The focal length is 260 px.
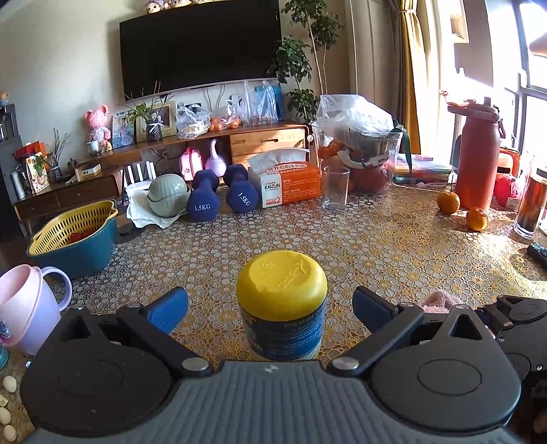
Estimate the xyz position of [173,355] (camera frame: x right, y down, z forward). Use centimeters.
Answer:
(-2.8, 3.6, 6.2)

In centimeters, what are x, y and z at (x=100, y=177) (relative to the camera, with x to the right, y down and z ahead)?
(-116.7, -34.7, 144.9)

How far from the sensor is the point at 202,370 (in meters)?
0.056

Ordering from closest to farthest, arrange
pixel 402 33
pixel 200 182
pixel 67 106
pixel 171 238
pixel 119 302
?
1. pixel 119 302
2. pixel 171 238
3. pixel 200 182
4. pixel 402 33
5. pixel 67 106

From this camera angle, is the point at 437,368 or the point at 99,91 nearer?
the point at 437,368

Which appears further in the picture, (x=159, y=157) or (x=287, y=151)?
(x=159, y=157)

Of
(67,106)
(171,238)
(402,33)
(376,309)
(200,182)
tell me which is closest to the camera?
(376,309)

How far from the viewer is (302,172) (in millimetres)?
487

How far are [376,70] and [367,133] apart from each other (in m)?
1.319

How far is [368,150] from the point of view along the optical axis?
1.641 feet

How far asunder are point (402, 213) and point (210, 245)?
35.8 centimetres

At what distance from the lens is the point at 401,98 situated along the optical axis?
130.6cm

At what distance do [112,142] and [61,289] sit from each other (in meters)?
1.722

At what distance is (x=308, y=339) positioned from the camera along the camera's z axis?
16.0cm

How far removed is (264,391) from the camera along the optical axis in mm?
50

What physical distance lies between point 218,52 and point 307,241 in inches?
65.28

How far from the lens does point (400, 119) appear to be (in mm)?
1367

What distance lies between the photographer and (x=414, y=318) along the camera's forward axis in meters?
0.078

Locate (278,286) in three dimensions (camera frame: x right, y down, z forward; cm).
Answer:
(0.4, 3.5, 15.0)

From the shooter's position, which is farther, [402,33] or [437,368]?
[402,33]

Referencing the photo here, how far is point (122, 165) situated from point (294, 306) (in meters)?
1.861

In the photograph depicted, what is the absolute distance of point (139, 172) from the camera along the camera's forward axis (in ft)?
5.410

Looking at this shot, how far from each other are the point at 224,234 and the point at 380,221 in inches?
10.80
